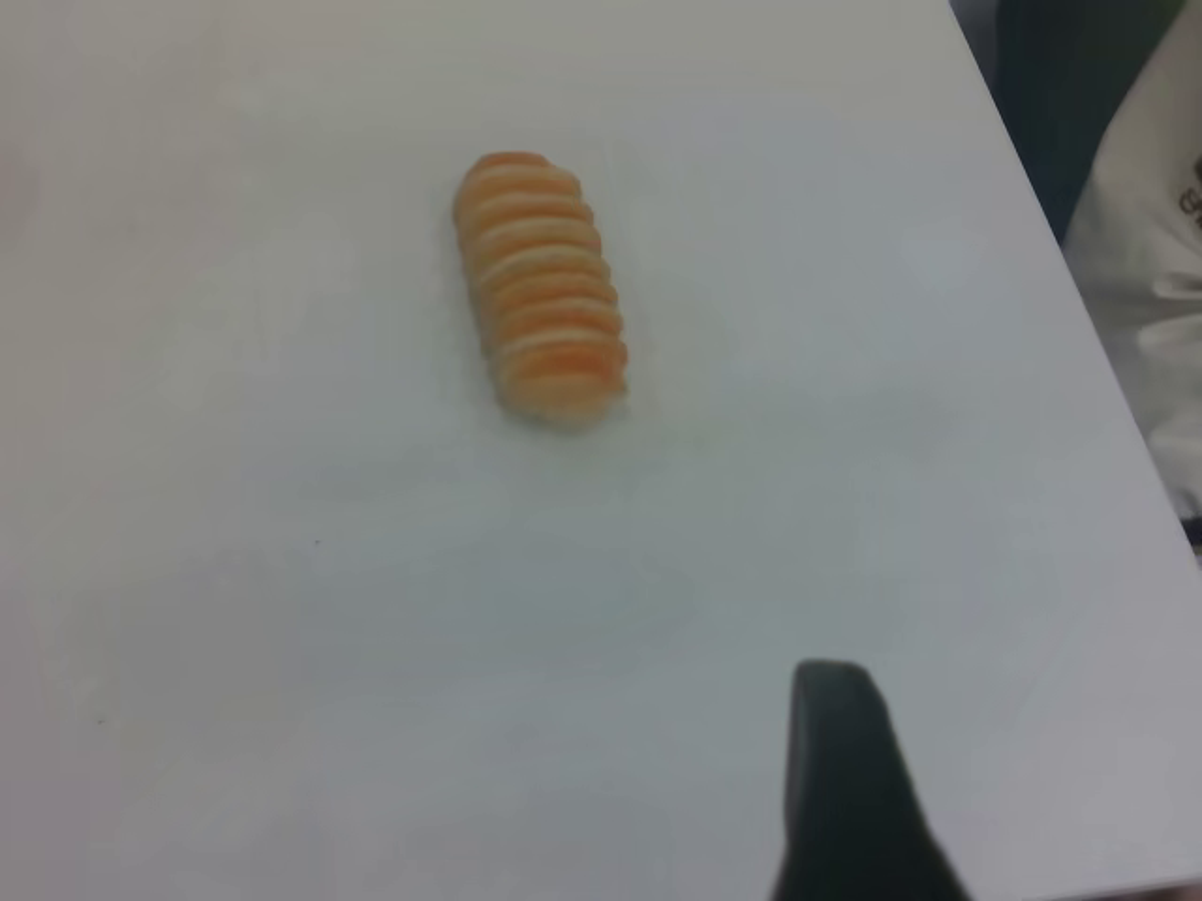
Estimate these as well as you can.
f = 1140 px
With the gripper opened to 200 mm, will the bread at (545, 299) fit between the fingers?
Yes.
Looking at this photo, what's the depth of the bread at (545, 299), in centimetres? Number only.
48.6
